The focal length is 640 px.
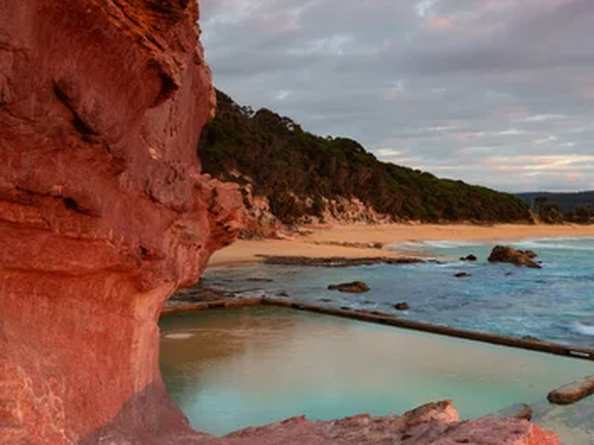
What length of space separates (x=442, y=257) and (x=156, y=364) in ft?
110

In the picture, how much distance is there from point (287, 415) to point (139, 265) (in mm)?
4540

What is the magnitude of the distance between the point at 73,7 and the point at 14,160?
99cm

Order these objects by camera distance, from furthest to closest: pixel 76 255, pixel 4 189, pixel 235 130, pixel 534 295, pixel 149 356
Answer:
pixel 235 130, pixel 534 295, pixel 149 356, pixel 76 255, pixel 4 189

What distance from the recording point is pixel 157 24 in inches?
187

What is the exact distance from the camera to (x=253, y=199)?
145 feet

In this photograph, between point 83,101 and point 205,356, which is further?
point 205,356

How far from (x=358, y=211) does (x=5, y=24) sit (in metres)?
52.6

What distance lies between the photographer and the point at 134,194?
5.28m

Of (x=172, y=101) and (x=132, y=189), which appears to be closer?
(x=132, y=189)

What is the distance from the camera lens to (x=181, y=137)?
6.72 meters

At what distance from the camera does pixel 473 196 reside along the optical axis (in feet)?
235

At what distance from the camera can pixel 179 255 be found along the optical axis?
20.3 feet

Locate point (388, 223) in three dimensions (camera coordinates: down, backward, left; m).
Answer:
(0.07, -58.12, -8.51)

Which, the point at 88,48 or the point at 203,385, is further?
the point at 203,385

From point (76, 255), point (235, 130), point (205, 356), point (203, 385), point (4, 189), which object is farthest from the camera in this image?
point (235, 130)

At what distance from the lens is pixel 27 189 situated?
402cm

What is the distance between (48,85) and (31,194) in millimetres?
673

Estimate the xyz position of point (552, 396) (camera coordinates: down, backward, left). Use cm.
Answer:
(273, -967, -398)

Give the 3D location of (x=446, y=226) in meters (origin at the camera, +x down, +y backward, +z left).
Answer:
(0.42, -61.49, -14.70)

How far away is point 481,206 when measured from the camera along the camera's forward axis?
70151 mm

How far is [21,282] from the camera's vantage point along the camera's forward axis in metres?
4.47

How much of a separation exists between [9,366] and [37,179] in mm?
1217
